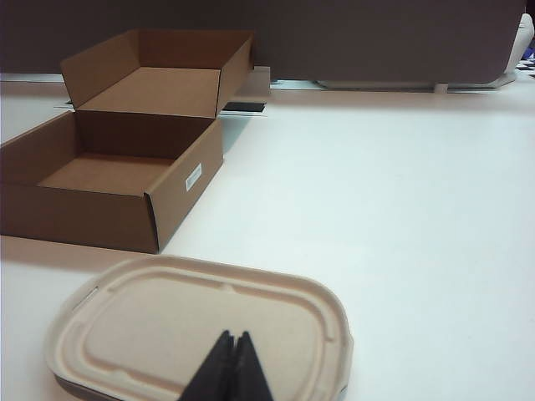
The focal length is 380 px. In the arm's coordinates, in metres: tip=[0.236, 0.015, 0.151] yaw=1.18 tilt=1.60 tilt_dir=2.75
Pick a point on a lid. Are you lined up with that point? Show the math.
Lid: at (132, 336)
Spot straight below the gripper: below the image
Offset right in the image ≈ -0.093 m
Offset up in the image ≈ 0.120 m
Image right, in the arm's axes = (cos(yaw), sin(yaw)) = (cos(1.18), sin(1.18)) = (0.381, 0.925)
Image up, in the arm's axes = (-sin(yaw), cos(yaw)) = (-0.925, 0.381)
Move = offset right × image right + offset up × image up = -0.093 × (0.381, 0.925) + 0.120 × (-0.925, 0.381) = (-0.146, -0.040) m
Target = tip + move = (0.236, 0.015) + (-0.146, -0.040) = (0.090, -0.025) m
Length of the move = √((-0.146)² + (-0.040)²) = 0.151 m
Lined up (within 0.02 m)? 0.151 ≥ 0.02, so no
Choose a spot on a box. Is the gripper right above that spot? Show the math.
Box: at (110, 175)
Spot straight below the gripper: below the image
Offset right in the image ≈ -0.197 m
Offset up in the image ≈ 0.356 m
Image right, in the arm's axes = (cos(yaw), sin(yaw)) = (cos(1.18), sin(1.18)) = (0.381, 0.925)
Image up, in the arm's axes = (-sin(yaw), cos(yaw)) = (-0.925, 0.381)
Move = offset right × image right + offset up × image up = -0.197 × (0.381, 0.925) + 0.356 × (-0.925, 0.381) = (-0.404, -0.047) m
Target = tip + move = (0.236, 0.015) + (-0.404, -0.047) = (-0.168, -0.032) m
Length of the move = √((-0.404)² + (-0.047)²) = 0.407 m
Lined up (within 0.02 m)? 0.407 ≥ 0.02, so no
